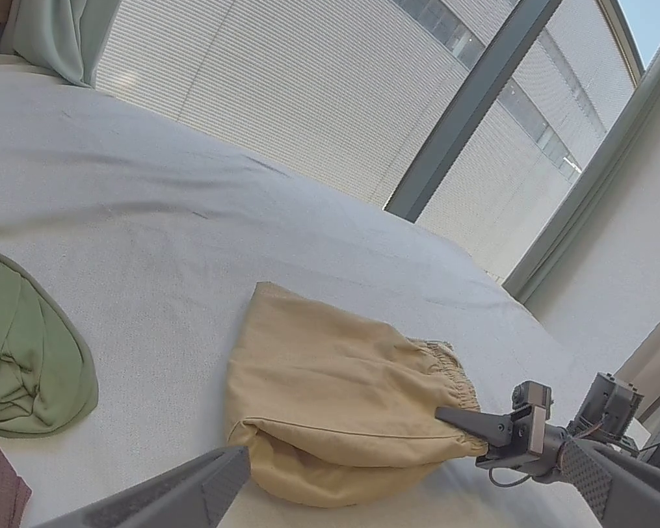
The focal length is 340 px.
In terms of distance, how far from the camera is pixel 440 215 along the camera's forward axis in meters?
1.618

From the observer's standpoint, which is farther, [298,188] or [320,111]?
[320,111]

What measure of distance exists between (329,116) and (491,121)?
77.1cm

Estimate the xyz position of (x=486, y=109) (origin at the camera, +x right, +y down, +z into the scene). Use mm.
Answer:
(640, -674, 1267)

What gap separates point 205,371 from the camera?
29.5 centimetres

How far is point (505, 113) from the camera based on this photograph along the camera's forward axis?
4.583 feet

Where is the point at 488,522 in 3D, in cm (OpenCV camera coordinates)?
(14.9, 26.5, 26.1)

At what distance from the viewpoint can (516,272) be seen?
1835 mm

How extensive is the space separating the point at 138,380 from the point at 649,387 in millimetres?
2804

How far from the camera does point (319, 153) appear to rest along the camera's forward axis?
1.343 m

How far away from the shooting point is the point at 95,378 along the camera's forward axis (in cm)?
23.2

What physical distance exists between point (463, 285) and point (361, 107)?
808 mm

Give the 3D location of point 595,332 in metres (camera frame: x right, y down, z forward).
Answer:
(1.497, 0.388, 1.515)

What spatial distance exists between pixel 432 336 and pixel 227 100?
103.0 cm

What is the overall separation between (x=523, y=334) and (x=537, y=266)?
3.770 feet

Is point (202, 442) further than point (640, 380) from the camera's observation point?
No

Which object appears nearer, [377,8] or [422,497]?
[422,497]

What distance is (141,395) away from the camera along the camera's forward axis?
0.244 meters

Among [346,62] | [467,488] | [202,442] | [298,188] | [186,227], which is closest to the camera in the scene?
[202,442]

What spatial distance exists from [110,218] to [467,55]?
1485mm

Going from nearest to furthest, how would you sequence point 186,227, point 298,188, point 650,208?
point 186,227, point 298,188, point 650,208

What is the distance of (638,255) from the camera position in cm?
138.7

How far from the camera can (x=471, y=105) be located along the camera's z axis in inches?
50.28
